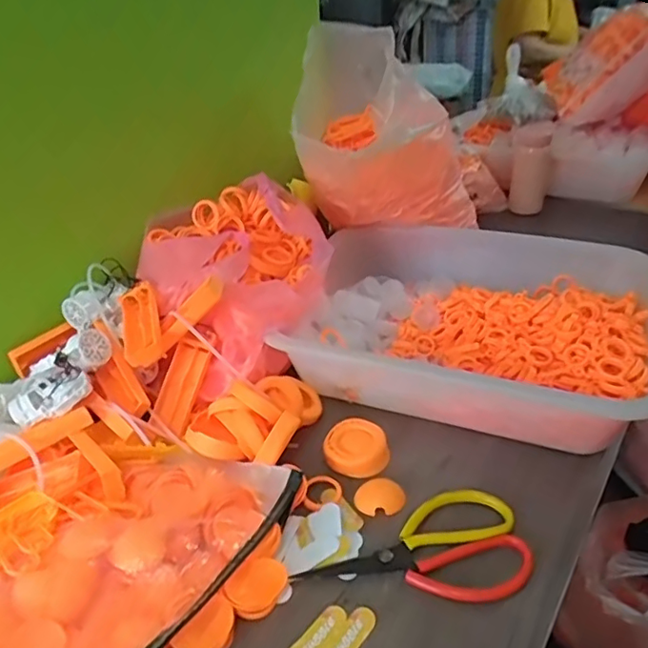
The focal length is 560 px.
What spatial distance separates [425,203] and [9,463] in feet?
1.737

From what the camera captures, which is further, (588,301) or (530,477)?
(588,301)

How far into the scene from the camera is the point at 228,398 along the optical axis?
0.494 metres

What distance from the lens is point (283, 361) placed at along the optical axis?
1.938 ft

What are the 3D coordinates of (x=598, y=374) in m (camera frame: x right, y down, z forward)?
(0.234, 0.043, 0.477)

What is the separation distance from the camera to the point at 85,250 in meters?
0.989

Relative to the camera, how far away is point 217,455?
472mm

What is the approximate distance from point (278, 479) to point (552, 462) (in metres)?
0.243

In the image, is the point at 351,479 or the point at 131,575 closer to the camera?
the point at 131,575

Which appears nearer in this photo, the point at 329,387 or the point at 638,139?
the point at 329,387

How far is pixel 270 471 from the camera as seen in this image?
0.464m

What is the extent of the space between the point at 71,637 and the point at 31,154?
0.786 m

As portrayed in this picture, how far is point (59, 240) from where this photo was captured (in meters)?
0.972

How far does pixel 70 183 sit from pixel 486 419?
0.775 m

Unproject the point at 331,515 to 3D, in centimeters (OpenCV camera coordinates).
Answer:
(0.6, 15.6, 45.9)

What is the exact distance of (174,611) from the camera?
1.206 feet

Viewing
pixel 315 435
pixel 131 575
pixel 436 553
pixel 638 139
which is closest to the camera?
pixel 131 575

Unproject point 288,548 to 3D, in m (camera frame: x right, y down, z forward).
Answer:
(-0.028, 0.177, 0.443)

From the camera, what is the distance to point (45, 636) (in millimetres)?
347

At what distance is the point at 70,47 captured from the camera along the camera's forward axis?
0.812 metres

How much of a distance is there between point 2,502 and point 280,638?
26.4 cm

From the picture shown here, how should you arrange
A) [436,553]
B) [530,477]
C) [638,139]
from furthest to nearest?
[638,139] → [530,477] → [436,553]

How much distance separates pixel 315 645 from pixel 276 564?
0.196ft
